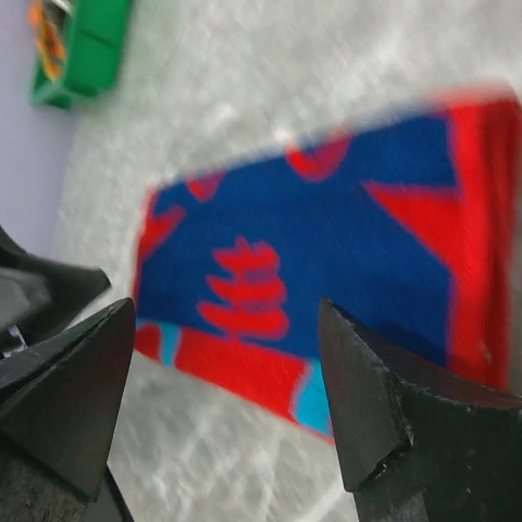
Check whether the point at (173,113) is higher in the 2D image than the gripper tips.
yes
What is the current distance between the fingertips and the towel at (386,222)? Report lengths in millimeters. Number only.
68
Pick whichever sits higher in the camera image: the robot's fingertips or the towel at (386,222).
the towel at (386,222)
